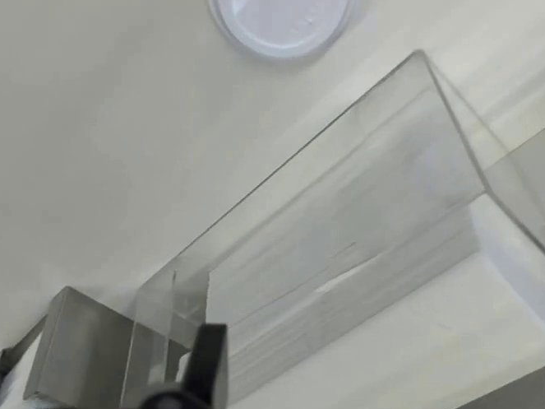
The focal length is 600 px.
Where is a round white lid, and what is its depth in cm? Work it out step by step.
Pixel: (284, 24)
Opposite edges: (220, 25), (344, 25)
Size in pixels = 344 - 220 = 124 px
Physical size ~ 7.4 cm
Depth = focal length * physical size / size in pixels = 600 * 7.4 / 124 = 35.8 cm
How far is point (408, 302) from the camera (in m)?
0.288
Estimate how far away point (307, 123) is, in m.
0.426
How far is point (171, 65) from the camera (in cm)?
39.2
